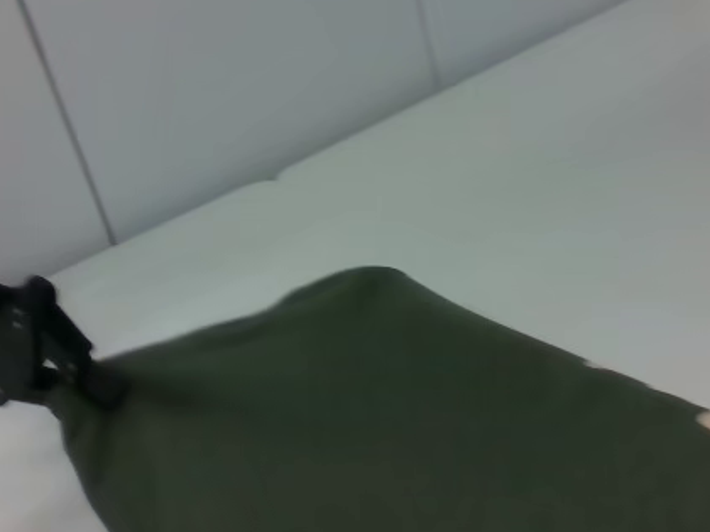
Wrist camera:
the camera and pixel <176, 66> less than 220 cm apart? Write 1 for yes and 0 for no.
1
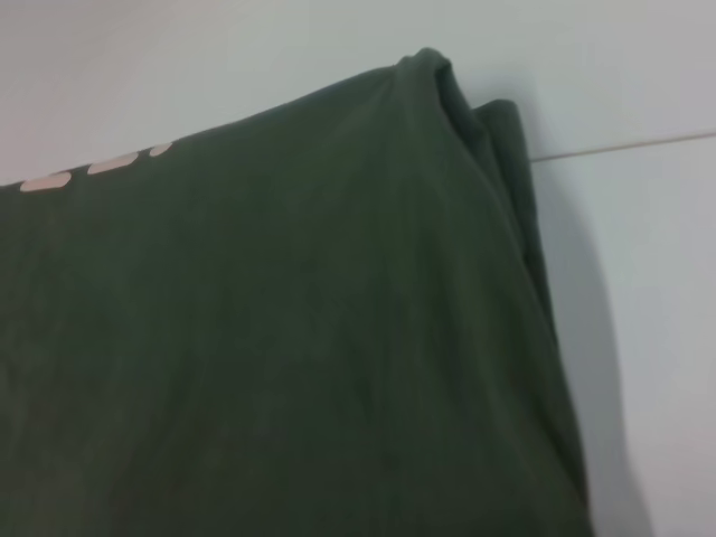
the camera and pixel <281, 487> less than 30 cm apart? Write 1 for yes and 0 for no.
1
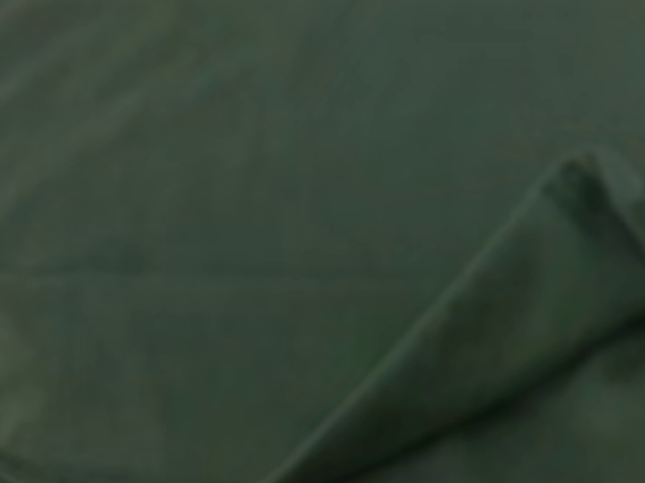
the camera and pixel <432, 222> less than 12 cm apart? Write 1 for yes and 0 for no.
0
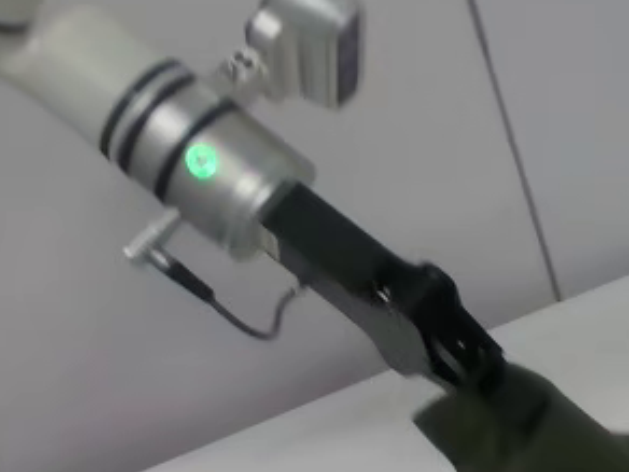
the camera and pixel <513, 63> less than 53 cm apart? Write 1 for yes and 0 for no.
0
